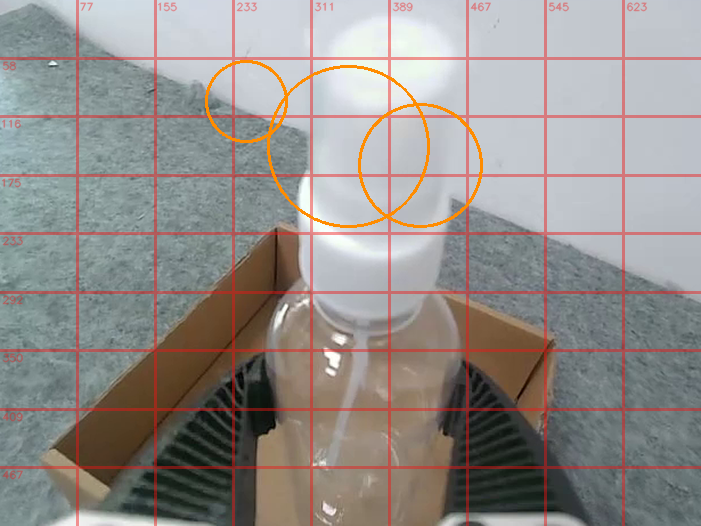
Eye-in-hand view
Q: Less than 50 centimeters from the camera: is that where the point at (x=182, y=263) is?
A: Yes
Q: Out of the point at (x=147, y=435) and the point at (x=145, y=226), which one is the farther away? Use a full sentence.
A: Between the point at (x=147, y=435) and the point at (x=145, y=226), the one lying at greater depth is the point at (x=145, y=226).
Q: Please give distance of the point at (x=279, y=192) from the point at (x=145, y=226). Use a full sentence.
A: The real-world distance between the point at (x=279, y=192) and the point at (x=145, y=226) is approximately 9.7 centimeters.
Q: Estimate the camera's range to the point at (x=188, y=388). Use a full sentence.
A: The point at (x=188, y=388) lies at roughly 26.6 centimeters from the camera.
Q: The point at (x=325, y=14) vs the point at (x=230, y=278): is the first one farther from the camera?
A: Yes
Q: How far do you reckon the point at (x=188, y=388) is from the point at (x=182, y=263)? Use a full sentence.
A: The estimated distance from the point at (x=182, y=263) to the point at (x=188, y=388) is 9.4 centimeters.
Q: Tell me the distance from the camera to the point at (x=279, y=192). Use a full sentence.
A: The distance between the lens and the point at (x=279, y=192) is 38.7 centimeters.
